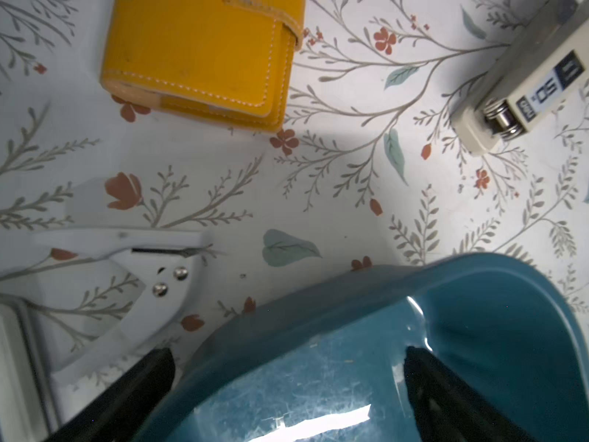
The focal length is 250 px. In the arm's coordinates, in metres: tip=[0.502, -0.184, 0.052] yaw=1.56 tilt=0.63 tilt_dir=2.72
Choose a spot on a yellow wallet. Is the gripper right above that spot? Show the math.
Yellow wallet: at (198, 57)
Where the gripper would land: (268, 334)
Gap right in the picture ~ -0.035 m
Gap up in the picture ~ 0.114 m
Picture right, in the arm's axes = (cos(yaw), sin(yaw)) = (cos(1.56), sin(1.56)) = (0.011, 1.000)
Picture up, in the arm's axes = (-sin(yaw), cos(yaw)) = (-1.000, 0.011)
Move = gap right * picture right + gap up * picture up = -0.035 * (0.011, 1.000) + 0.114 * (-1.000, 0.011) = (-0.114, -0.034) m
Goal = tip + move = (0.502, -0.184) + (-0.114, -0.034) = (0.388, -0.218) m
Length of the move = sqrt((-0.114)**2 + (-0.034)**2) = 0.119 m
Lined up (within 0.02 m)? 0.119 >= 0.02, so no
